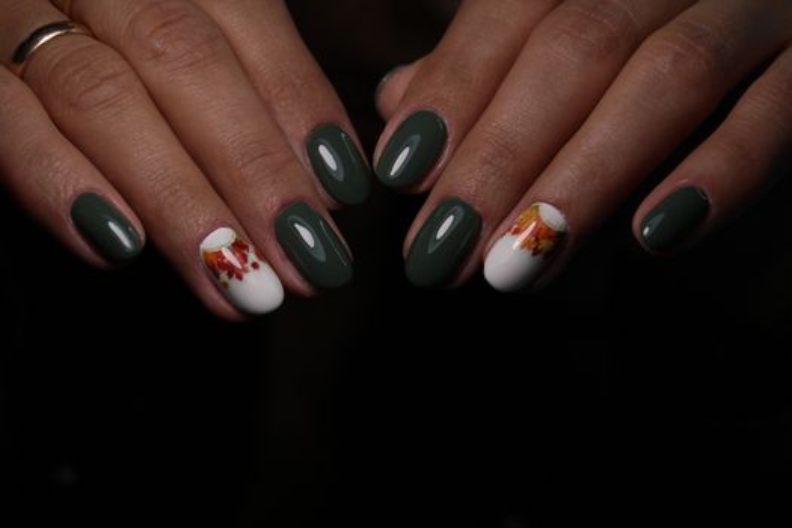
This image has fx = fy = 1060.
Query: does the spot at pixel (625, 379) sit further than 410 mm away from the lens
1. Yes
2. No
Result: 2. No
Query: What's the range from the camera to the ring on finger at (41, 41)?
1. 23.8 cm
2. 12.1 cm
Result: 1. 23.8 cm
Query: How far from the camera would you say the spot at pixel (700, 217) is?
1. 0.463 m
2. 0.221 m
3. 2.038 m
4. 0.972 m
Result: 2. 0.221 m
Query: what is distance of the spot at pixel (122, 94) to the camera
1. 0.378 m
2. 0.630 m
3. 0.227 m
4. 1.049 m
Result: 3. 0.227 m
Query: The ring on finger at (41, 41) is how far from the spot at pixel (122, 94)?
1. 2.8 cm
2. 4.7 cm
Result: 1. 2.8 cm
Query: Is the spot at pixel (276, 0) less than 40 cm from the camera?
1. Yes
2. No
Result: 1. Yes
